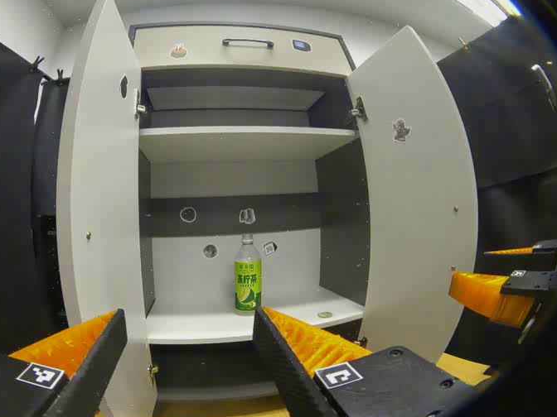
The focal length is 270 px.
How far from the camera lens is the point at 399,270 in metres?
0.458

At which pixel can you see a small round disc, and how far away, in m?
(323,315), 0.521 m

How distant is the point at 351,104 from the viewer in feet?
1.773

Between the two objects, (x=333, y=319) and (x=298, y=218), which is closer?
(x=333, y=319)

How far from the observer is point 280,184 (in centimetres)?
72.4

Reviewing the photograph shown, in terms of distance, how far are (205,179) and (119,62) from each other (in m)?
0.429

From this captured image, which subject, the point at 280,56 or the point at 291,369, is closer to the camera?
the point at 291,369

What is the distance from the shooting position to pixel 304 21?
152.8cm

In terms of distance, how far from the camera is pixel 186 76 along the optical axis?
18.03 inches

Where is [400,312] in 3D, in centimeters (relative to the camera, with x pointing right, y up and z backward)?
(25.3, -21.9, -43.9)

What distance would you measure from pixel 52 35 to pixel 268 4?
1.569 m

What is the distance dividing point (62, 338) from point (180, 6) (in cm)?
207.1

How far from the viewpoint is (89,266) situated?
17.3cm

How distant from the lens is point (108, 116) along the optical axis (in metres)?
0.227

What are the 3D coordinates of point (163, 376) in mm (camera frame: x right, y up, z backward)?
(-225, -461, -469)

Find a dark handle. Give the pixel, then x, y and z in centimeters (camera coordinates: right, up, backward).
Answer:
(248, 41), at (-3.2, 38.6, -44.6)

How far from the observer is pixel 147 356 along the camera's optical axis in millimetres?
346

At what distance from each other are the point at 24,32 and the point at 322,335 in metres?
1.824

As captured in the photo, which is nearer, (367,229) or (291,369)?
(291,369)

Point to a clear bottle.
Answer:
(249, 275)
